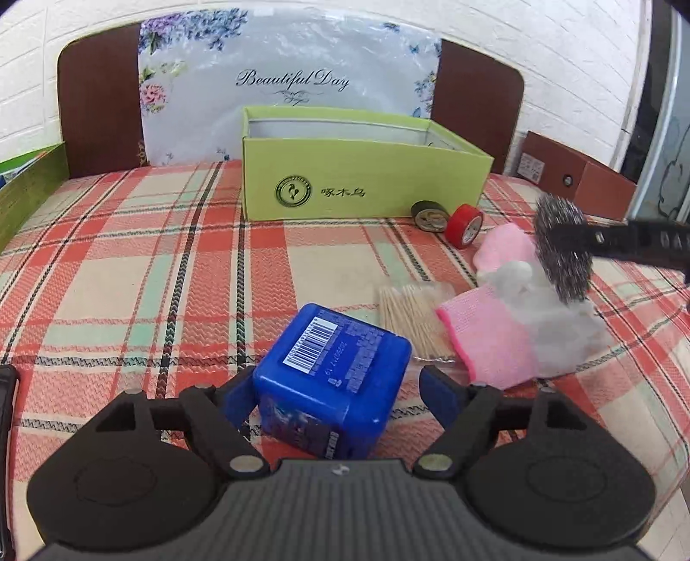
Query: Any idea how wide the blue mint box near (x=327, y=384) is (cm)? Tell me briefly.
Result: roughly 5.4cm
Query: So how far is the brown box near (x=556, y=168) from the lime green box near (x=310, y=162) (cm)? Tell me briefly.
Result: Approximately 52.1cm.
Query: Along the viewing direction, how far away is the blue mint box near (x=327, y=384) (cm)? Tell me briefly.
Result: The depth is 11.9cm.
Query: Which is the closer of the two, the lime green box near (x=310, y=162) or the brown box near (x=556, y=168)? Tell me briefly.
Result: Closer: the lime green box
